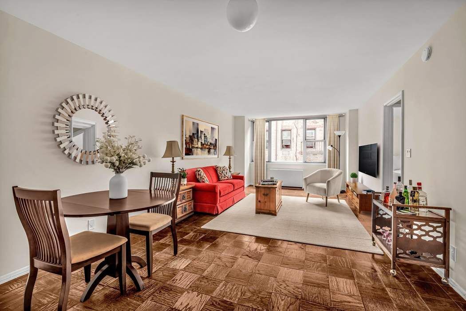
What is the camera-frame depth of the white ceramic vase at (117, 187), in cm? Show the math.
Edges: (118, 173), (118, 199)
True size parallel to the image plane ≈ 24.2 cm
Apparent size = 199 - 173 = 26 px
Focal length ≈ 210 px
Depth = focal length * true size / apparent size = 210 * 24.2 / 26 = 195.5 cm
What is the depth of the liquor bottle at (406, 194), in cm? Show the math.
Edges: (406, 185), (405, 204)
True size parallel to the image plane ≈ 20.5 cm
Apparent size = sqrt((406 - 405)^2 + (204 - 185)^2) = 19 px
Depth = focal length * true size / apparent size = 210 * 20.5 / 19 = 226.6 cm
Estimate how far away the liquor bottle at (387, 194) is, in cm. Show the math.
Edges: (388, 186), (385, 203)
True size parallel to the image plane ≈ 20.3 cm
Apparent size = sqrt((388 - 385)^2 + (203 - 186)^2) = 17 px
Depth = focal length * true size / apparent size = 210 * 20.3 / 17 = 250.8 cm
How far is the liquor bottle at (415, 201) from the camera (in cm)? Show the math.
Edges: (414, 186), (414, 212)
True size parallel to the image plane ≈ 26.1 cm
Apparent size = 212 - 186 = 26 px
Depth = focal length * true size / apparent size = 210 * 26.1 / 26 = 210.8 cm
